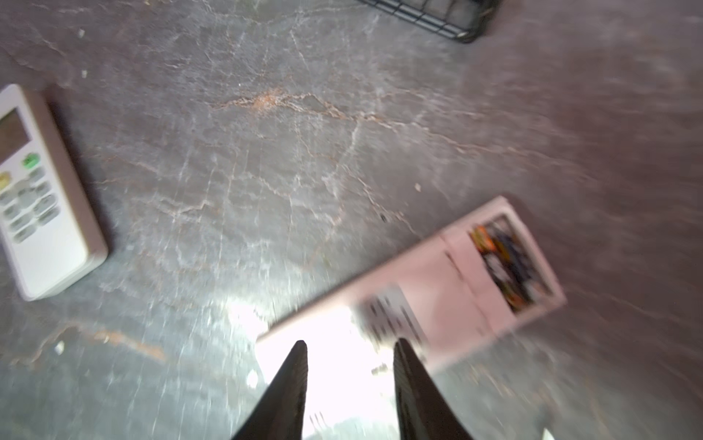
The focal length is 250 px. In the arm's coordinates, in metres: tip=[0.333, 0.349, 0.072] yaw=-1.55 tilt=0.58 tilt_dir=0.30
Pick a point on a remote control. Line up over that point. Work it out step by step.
Remote control: at (438, 281)
Spot straight below the gripper: (356, 324)
Gap right in the picture ≈ 0.041 m
Gap up in the picture ≈ 0.021 m
Picture right, in the arm's axes = (cos(yaw), sin(yaw)) = (cos(-1.55), sin(-1.55)) = (0.021, -1.000)
Picture up, in the arm's axes = (-sin(yaw), cos(yaw)) = (1.000, 0.021)
Move = gap right × picture right + gap up × picture up = 0.041 × (0.021, -1.000) + 0.021 × (1.000, 0.021) = (0.022, -0.041) m
Target = tip + move = (0.333, 0.349) + (0.022, -0.041) = (0.355, 0.308) m
Length of the move = √(0.022² + (-0.041)²) = 0.047 m
Already lined up (within 0.02 m)? 0.047 ≥ 0.02, so no
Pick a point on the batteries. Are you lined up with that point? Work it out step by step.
Batteries: at (505, 262)
Spot straight below the gripper: (356, 324)
Gap right in the picture ≈ 0.075 m
Gap up in the picture ≈ 0.030 m
Picture right, in the arm's axes = (cos(yaw), sin(yaw)) = (cos(-1.55), sin(-1.55)) = (0.021, -1.000)
Picture up, in the arm's axes = (-sin(yaw), cos(yaw)) = (1.000, 0.021)
Move = gap right × picture right + gap up × picture up = 0.075 × (0.021, -1.000) + 0.030 × (1.000, 0.021) = (0.032, -0.074) m
Target = tip + move = (0.333, 0.349) + (0.032, -0.074) = (0.365, 0.275) m
Length of the move = √(0.032² + (-0.074)²) = 0.081 m
Lined up (within 0.02 m)? 0.081 ≥ 0.02, so no
